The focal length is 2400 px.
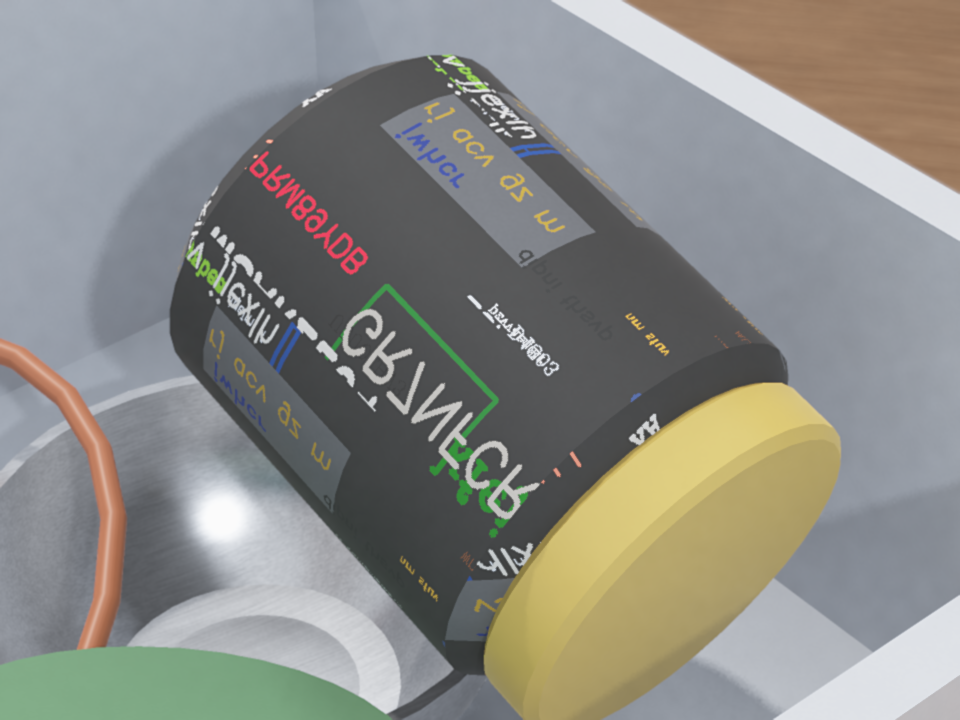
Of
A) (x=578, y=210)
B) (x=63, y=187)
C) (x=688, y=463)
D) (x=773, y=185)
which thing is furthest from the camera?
(x=63, y=187)

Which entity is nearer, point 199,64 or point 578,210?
point 578,210

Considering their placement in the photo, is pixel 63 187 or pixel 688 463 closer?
pixel 688 463

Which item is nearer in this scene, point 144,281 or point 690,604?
point 690,604

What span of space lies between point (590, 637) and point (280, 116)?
0.24 meters

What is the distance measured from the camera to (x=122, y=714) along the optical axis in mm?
435

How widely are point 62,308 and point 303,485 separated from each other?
0.18 metres

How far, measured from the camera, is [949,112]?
7.220 feet

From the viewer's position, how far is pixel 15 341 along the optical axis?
0.60 m

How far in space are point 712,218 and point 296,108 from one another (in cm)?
10.9

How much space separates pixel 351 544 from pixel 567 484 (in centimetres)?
5.5

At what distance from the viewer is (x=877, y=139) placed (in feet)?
7.11

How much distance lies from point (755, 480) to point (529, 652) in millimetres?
50

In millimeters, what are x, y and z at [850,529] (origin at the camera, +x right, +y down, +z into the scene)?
(81, 37, 525)

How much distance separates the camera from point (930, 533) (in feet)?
1.65

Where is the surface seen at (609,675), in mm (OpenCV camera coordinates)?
(24, 58, 445)

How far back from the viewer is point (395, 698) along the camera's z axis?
0.52 m

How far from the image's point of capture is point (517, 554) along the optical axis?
416 millimetres

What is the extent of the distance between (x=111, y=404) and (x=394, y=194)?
12.6 centimetres

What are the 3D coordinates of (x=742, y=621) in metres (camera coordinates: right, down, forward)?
(0.060, 0.059, 0.545)

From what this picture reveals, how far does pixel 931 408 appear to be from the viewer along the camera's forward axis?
1.596 ft

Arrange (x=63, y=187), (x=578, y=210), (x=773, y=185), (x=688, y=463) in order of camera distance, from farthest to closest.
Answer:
(x=63, y=187) → (x=773, y=185) → (x=578, y=210) → (x=688, y=463)

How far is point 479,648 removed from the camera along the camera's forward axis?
17.12 inches
